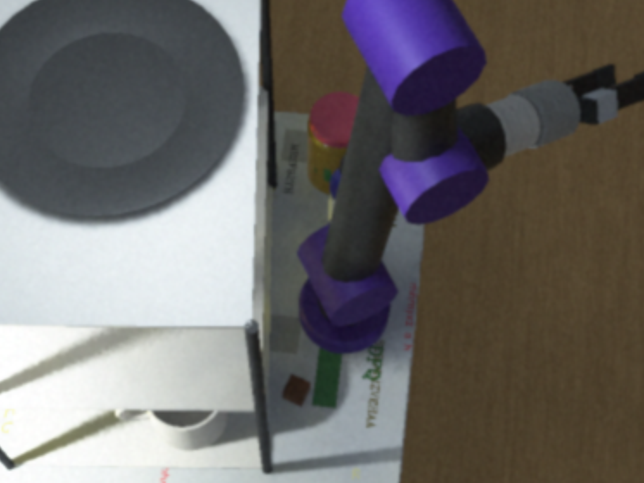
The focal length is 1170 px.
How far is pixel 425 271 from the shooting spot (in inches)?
85.20

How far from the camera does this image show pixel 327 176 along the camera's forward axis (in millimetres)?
1439

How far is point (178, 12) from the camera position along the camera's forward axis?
1048 millimetres

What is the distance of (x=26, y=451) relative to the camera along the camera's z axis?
4.357ft

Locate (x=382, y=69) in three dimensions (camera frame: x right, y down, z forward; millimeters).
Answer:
(47, -133, 919)

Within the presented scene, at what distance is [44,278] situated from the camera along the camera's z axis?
0.946 meters

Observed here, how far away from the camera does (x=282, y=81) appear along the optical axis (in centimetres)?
234.2

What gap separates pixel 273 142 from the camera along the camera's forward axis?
54.63 inches

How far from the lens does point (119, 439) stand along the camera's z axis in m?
1.336

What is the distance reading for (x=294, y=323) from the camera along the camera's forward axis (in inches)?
55.46
